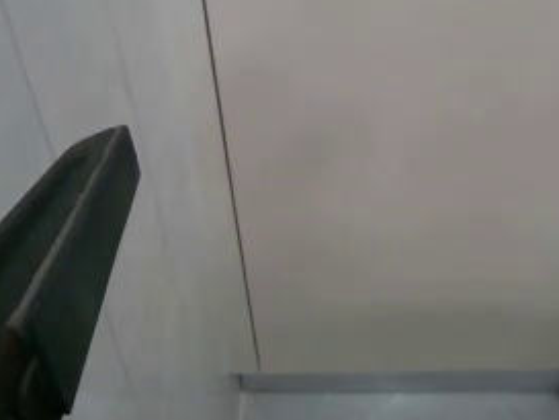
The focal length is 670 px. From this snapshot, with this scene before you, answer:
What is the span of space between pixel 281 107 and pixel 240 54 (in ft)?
0.181

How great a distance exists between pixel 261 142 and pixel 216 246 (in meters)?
0.120

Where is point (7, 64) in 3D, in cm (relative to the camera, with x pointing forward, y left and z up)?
(26.2, 10.4, 5.6)

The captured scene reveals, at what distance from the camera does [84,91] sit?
0.335 meters

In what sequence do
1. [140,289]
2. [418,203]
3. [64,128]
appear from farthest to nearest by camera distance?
1. [418,203]
2. [140,289]
3. [64,128]

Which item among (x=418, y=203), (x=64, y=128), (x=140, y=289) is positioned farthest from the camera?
(x=418, y=203)

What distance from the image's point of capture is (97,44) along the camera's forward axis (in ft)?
1.156

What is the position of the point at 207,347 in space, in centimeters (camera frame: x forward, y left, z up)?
(61.4, 6.3, -12.2)

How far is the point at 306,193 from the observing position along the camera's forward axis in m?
0.585

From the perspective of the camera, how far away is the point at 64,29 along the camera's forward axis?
31.3 cm

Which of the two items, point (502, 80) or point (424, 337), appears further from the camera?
point (424, 337)

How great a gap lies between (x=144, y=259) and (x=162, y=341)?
2.76 inches

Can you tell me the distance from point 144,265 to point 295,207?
189mm

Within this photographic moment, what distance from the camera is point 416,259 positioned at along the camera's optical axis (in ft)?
2.078

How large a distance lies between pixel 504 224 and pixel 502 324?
14.4 cm

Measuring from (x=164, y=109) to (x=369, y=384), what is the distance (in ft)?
1.549

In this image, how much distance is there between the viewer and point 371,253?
629 mm

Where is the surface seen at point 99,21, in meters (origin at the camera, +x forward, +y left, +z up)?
(0.352, 0.093, 0.098)

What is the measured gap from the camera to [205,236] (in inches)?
23.61

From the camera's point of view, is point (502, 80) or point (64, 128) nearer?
point (64, 128)

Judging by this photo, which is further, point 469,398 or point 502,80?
point 469,398

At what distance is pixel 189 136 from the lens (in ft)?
1.790

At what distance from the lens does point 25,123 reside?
0.278 metres
